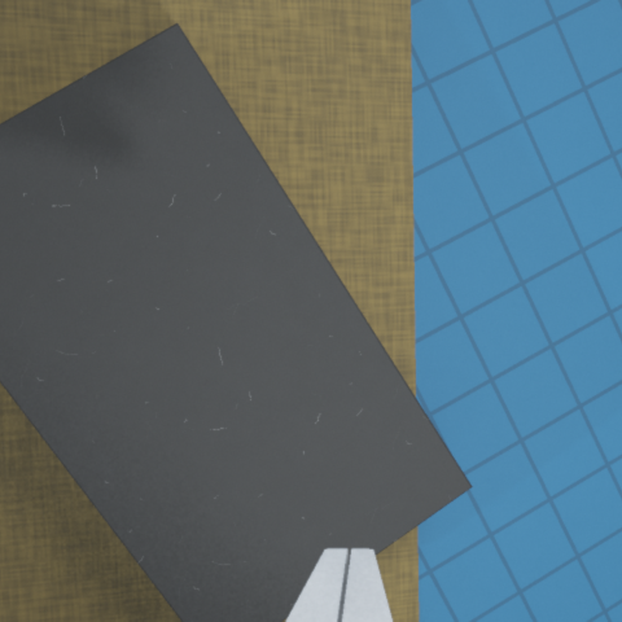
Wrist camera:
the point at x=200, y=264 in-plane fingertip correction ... left: 2.8 in and up: 0.2 in
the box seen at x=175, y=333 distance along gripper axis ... 6.7 in
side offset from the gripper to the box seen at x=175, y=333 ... left: 3.2 in
